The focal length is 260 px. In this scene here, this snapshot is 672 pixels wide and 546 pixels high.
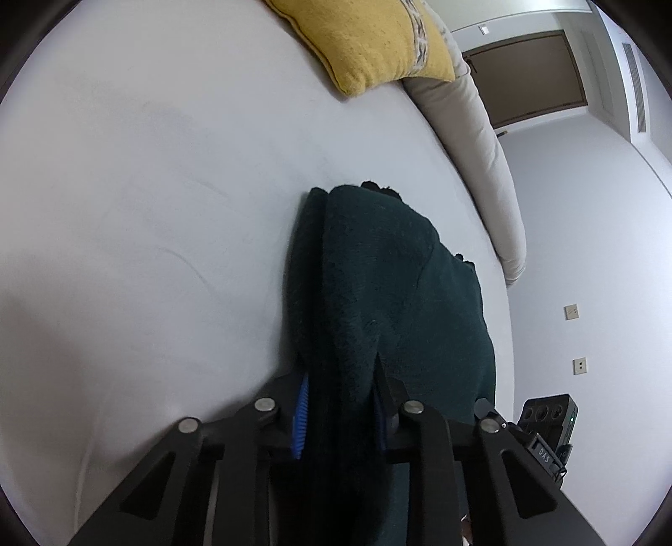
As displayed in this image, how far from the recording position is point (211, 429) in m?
0.064

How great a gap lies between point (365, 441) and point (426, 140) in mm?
496

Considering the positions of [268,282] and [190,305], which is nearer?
[190,305]

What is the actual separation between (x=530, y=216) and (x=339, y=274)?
82.13 inches

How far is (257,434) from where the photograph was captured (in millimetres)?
64

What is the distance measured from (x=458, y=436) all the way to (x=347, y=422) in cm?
4.2

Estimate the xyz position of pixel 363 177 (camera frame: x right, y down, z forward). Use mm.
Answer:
(22, -88, 191)

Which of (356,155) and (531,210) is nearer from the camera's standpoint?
(356,155)

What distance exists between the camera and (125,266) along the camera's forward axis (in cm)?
6.2

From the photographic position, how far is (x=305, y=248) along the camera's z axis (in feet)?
0.399

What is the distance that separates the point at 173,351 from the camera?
0.231 ft

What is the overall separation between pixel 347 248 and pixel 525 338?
1.639 meters

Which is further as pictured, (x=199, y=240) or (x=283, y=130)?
(x=283, y=130)

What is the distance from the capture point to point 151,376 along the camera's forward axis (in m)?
0.063

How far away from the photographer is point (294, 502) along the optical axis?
0.082 m

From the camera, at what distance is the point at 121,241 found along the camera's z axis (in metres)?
0.062

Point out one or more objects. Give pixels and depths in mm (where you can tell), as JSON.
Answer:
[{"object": "dark green knitted garment", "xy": [387, 286], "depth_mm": 132}, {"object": "long beige bolster", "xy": [475, 143], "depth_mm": 489}, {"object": "yellow cushion", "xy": [370, 42]}, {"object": "white bed", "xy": [147, 189], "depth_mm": 70}]

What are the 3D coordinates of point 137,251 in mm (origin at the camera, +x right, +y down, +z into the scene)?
(-66, -12, 66)
